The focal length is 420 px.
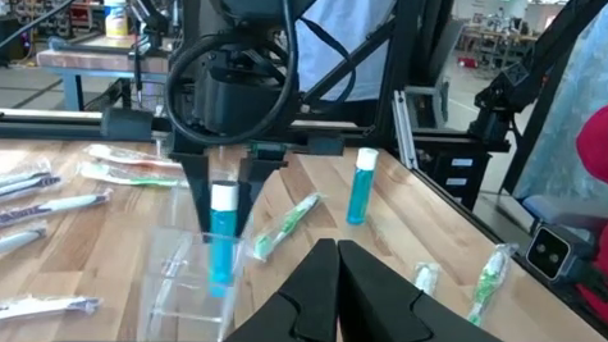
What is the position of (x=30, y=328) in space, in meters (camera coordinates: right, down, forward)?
(-0.229, 0.131, 0.332)

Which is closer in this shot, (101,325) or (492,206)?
(101,325)

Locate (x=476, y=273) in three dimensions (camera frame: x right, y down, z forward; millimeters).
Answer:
(202, 120, 482)

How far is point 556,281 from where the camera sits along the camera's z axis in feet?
1.567

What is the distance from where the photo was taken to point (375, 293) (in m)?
0.075

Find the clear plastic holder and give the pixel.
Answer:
[188, 279]

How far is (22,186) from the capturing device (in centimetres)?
55.8

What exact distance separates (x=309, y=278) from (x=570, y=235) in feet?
1.712

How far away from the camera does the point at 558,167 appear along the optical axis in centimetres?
234.6

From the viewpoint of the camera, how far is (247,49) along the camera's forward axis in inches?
10.47

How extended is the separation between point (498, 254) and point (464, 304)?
89 mm

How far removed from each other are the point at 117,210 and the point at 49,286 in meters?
0.159

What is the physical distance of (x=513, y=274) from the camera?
490 millimetres

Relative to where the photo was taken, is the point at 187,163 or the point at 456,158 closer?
the point at 187,163

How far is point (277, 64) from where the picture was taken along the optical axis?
27.6cm

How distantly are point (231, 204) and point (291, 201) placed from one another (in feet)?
0.946

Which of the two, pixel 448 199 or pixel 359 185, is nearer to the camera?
pixel 359 185

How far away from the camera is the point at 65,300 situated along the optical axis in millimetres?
361
